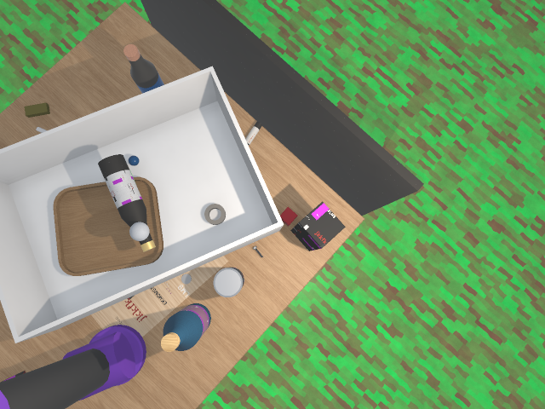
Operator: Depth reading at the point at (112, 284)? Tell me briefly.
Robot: 38.7 inches from the camera.
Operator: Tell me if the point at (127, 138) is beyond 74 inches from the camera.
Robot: No
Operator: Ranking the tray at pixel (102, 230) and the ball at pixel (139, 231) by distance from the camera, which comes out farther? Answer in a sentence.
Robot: The farther one is the tray.
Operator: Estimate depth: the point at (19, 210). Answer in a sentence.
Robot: I'd say 39.4 inches.
